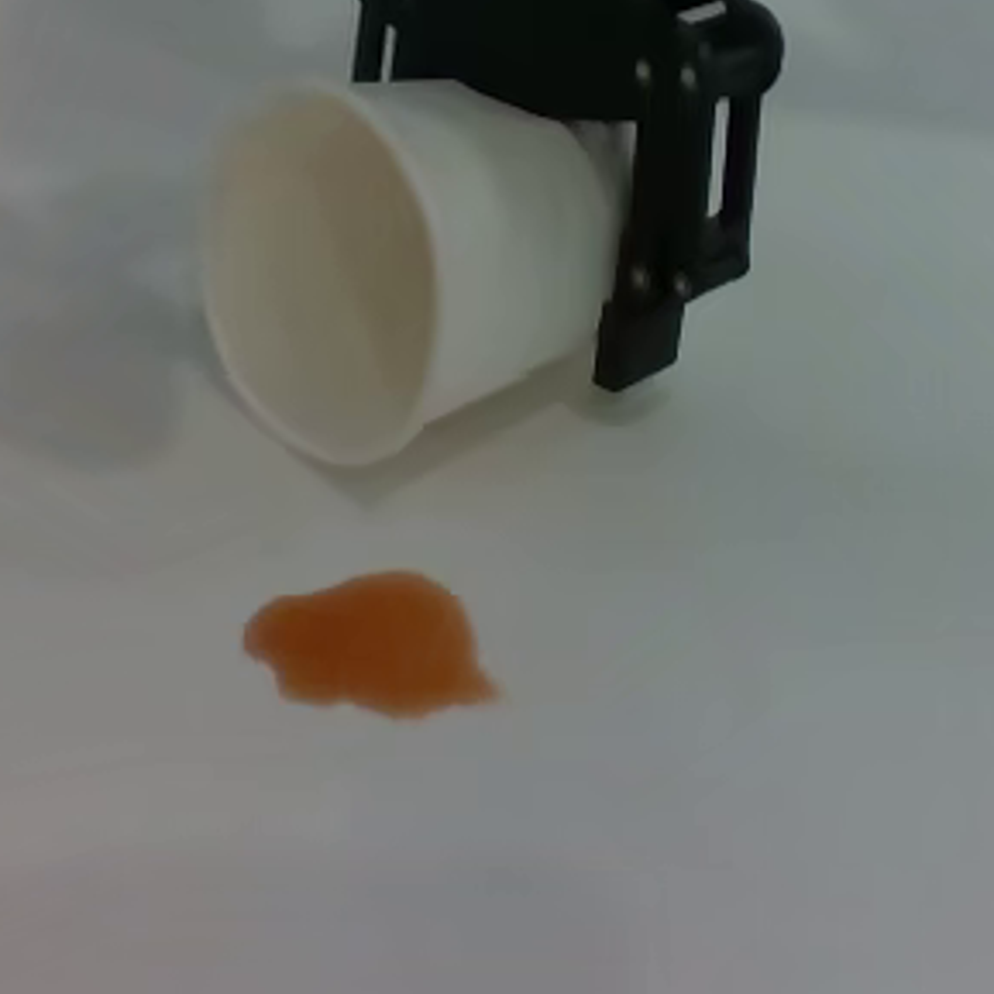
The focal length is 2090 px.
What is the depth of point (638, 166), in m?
0.39
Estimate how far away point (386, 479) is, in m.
0.40
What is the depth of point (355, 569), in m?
0.38
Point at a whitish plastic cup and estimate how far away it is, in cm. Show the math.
Location: (407, 235)
Edges: (204, 275), (610, 275)
Size in the image = 610 - 204 = 406 px
Physical size ≈ 7.7 cm
Depth = focal length · physical size / size in the image = 2090 · 7.7 / 406 = 39.6 cm
